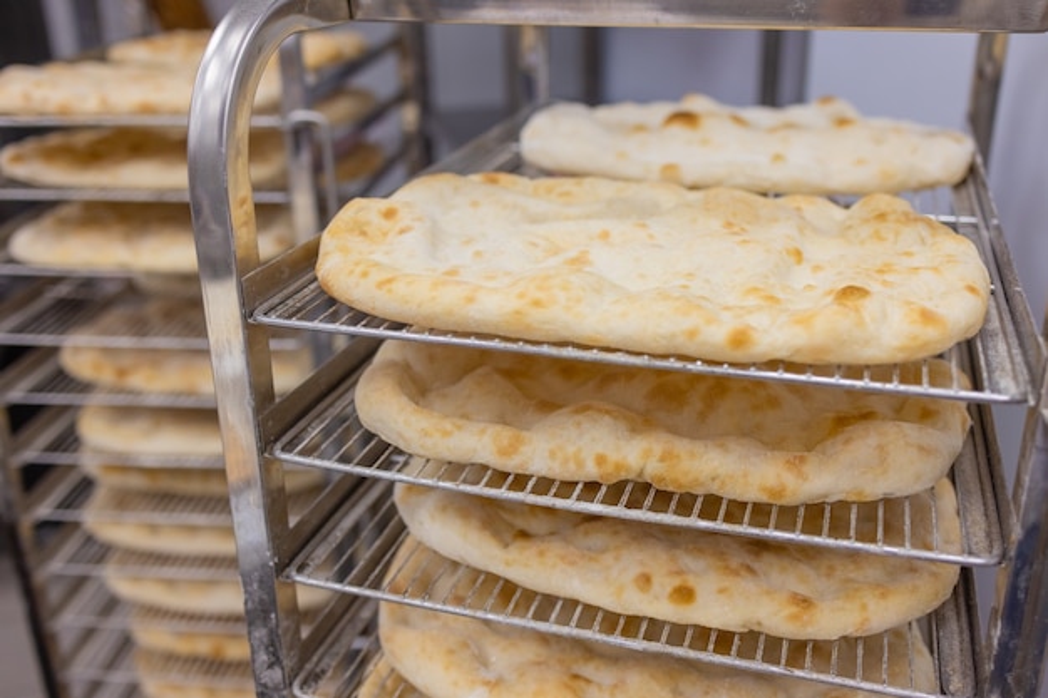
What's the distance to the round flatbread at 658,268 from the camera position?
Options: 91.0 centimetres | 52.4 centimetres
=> 91.0 centimetres
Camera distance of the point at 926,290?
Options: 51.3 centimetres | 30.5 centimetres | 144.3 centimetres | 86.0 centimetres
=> 86.0 centimetres
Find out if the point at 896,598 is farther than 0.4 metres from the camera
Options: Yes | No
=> Yes
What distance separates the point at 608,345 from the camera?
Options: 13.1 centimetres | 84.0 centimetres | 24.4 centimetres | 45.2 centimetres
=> 84.0 centimetres
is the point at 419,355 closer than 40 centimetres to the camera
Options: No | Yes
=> No
